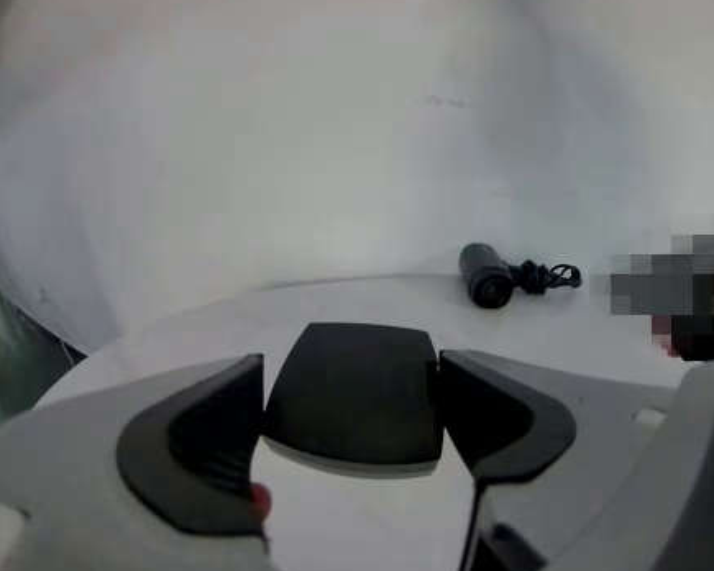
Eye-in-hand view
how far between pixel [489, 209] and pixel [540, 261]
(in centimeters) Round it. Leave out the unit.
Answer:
17
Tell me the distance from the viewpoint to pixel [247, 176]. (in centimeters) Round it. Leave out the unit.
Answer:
41
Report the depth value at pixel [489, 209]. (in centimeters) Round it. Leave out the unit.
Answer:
40
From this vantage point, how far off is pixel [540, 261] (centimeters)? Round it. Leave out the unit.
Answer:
44
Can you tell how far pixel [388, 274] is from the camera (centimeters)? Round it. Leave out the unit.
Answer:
48
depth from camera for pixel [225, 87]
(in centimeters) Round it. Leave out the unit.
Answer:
33
